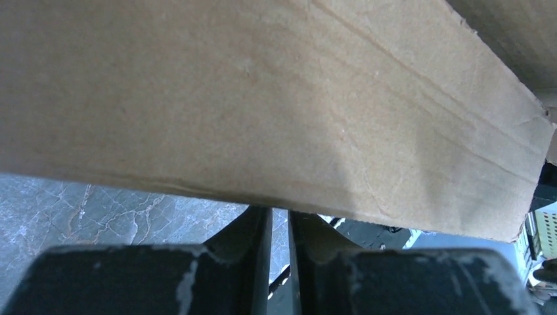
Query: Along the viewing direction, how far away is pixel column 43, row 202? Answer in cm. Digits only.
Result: 17.4
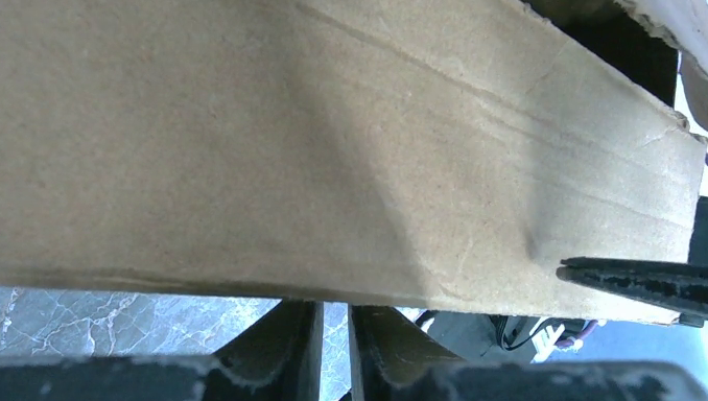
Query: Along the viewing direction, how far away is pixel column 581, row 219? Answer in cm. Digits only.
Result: 10.5
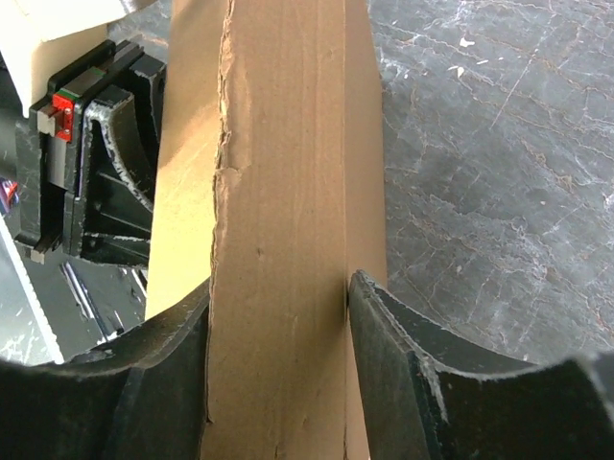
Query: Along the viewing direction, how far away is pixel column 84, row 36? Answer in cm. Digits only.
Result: 16.4
